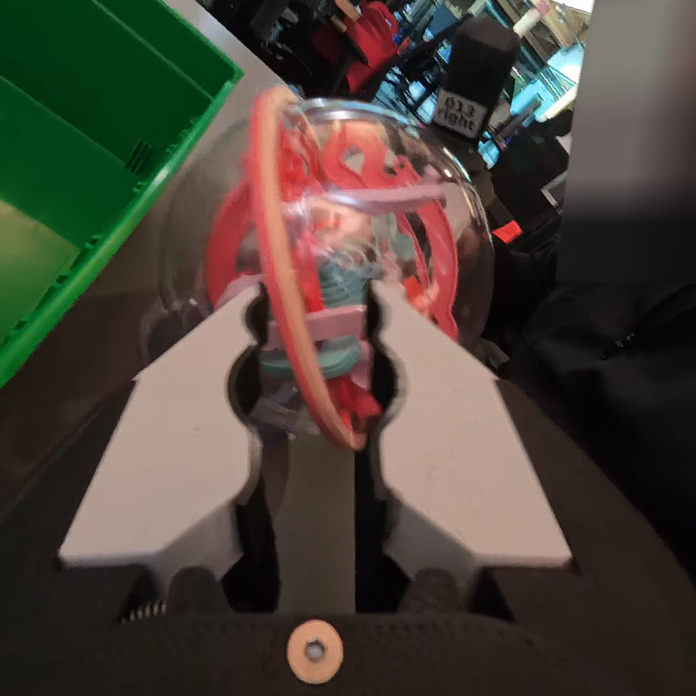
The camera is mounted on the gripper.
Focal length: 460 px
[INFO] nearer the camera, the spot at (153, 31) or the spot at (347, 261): the spot at (347, 261)
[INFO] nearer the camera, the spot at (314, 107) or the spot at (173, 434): the spot at (173, 434)
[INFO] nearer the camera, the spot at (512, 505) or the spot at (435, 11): the spot at (512, 505)
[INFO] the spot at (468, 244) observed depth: 7.5 inches
